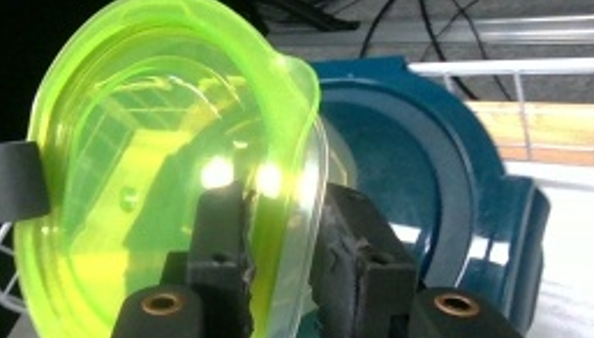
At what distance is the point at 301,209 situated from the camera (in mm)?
100

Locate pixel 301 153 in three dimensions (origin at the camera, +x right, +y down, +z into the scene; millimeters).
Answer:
(1, -3, 99)

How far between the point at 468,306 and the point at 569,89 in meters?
1.24

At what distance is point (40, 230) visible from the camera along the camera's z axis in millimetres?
142

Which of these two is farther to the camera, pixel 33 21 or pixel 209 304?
pixel 33 21

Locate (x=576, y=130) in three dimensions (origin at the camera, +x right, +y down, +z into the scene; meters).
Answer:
(0.229, -0.030, 0.453)

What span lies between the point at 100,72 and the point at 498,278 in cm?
13.0

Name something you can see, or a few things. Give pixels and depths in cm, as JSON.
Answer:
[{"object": "teal lid", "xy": [421, 179], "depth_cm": 17.6}, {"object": "green lid", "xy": [146, 193], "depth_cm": 13.8}]

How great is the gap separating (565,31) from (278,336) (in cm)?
134.5

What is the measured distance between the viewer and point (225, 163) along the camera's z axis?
0.13m

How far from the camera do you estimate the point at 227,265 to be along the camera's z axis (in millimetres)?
76

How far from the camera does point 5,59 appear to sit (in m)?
1.12

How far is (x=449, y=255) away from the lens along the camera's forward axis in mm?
158

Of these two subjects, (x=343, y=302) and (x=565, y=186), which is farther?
(x=565, y=186)

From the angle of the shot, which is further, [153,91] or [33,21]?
[33,21]

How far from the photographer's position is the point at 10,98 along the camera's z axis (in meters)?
1.14

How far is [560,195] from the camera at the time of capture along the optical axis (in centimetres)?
42.2

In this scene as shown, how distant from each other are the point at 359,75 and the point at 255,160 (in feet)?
0.35
